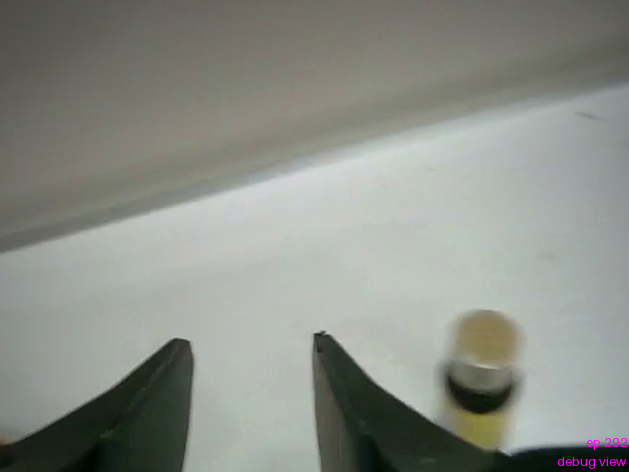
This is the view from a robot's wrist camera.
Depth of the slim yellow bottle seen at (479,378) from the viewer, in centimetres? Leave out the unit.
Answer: 25.0
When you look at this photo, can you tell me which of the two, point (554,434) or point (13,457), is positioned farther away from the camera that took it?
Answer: point (554,434)
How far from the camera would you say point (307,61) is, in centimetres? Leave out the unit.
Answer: 46.0
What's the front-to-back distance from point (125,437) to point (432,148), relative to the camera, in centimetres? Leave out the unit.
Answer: 42.1
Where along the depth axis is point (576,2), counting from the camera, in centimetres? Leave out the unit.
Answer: 46.0
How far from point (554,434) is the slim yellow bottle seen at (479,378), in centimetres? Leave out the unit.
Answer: 14.9
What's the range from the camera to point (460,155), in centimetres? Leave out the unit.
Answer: 49.2
